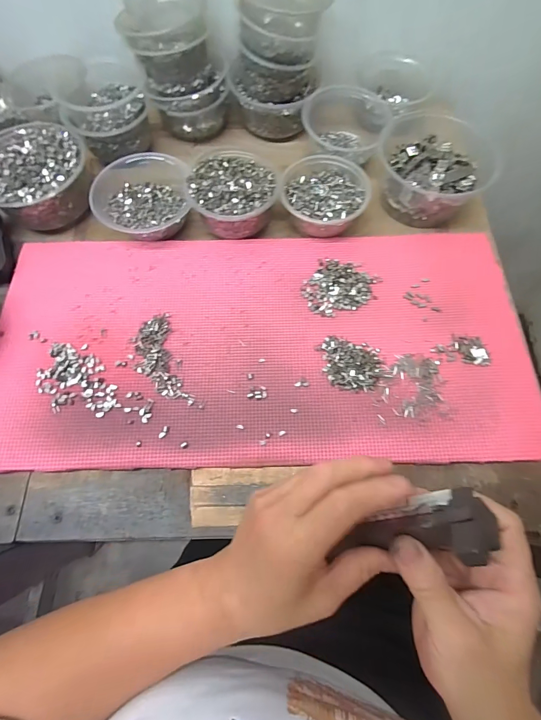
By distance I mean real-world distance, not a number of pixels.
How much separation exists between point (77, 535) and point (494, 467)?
1.318 ft

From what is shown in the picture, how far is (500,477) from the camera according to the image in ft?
1.11

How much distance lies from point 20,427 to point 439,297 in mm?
459

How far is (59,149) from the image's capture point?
41.2 cm

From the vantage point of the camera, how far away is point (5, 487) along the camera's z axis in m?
0.33

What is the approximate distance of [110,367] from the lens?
1.194 feet

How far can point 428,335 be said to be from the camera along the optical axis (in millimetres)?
382

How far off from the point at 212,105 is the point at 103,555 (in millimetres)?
1051

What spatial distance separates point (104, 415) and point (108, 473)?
0.186ft

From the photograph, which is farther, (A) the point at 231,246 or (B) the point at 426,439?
(A) the point at 231,246

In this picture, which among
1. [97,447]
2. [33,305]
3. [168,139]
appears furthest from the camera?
[168,139]

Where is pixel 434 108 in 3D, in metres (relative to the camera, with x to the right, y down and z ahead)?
(0.259, -0.397, 0.552)

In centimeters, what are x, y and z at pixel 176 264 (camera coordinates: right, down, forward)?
(-11.3, -11.4, 41.8)

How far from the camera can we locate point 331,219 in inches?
15.97

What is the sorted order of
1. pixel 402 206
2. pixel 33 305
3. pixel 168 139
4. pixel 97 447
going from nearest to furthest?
pixel 97 447, pixel 33 305, pixel 402 206, pixel 168 139

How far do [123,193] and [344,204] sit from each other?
0.897 ft

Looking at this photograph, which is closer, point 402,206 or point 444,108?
point 402,206

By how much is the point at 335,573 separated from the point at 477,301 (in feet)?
1.09

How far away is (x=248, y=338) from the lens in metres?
0.38

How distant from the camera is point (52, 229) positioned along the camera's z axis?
1.456 feet

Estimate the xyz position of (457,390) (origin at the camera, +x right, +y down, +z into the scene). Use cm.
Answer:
(19.1, 3.1, 35.6)

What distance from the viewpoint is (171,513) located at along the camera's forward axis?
326mm

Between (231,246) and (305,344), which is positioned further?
(231,246)
